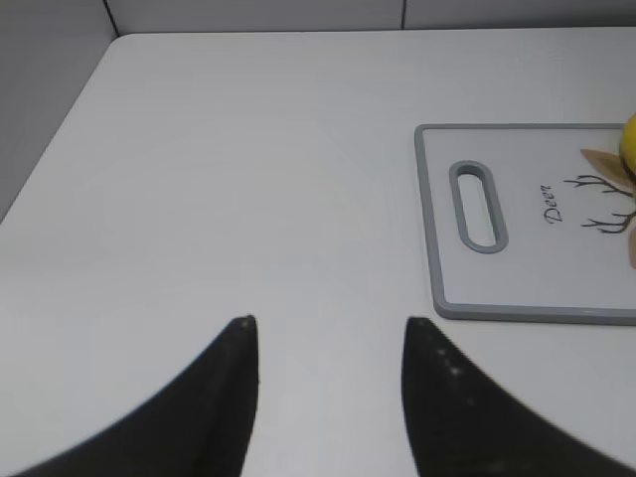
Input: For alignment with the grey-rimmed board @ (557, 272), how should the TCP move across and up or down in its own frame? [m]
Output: Right by 0.185 metres / down by 0.102 metres
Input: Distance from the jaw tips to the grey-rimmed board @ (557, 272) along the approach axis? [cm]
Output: 25.3 centimetres
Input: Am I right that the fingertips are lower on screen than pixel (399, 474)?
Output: No
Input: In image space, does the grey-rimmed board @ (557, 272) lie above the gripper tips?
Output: Yes
